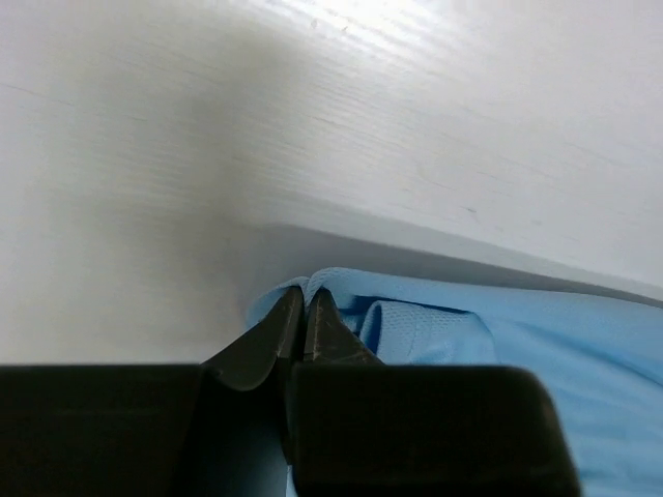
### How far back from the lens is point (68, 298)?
About 187 mm from the camera.

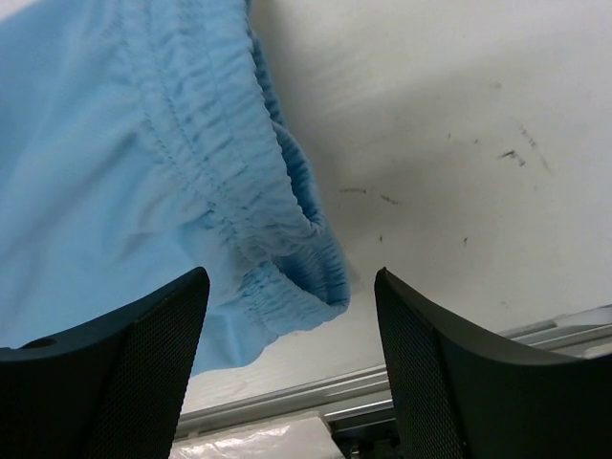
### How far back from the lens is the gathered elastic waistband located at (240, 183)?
About 173 mm from the camera.

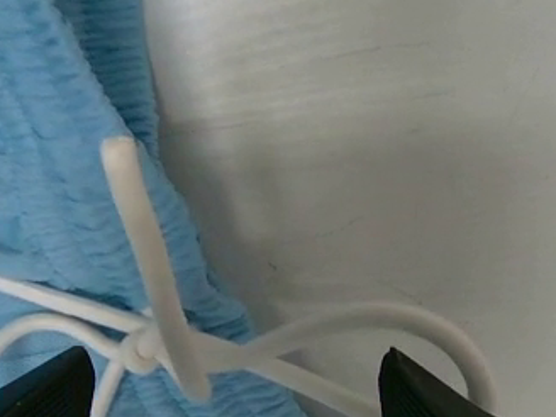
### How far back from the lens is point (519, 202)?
About 193 mm from the camera.

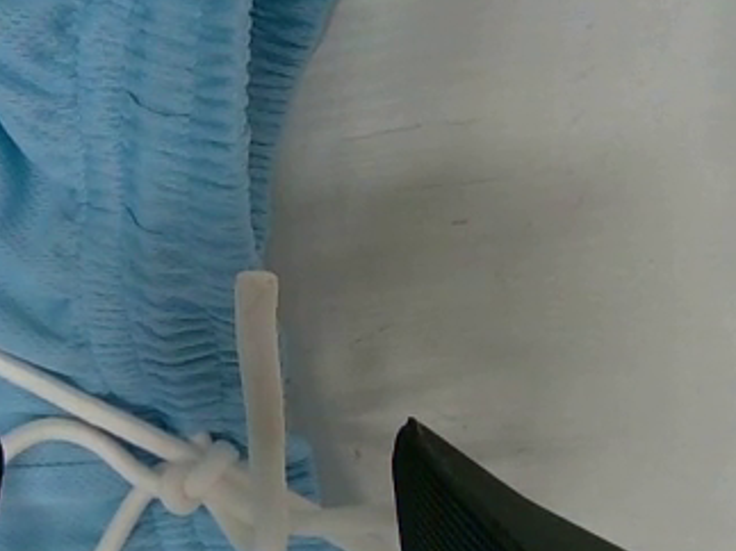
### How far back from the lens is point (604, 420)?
About 232 mm from the camera.

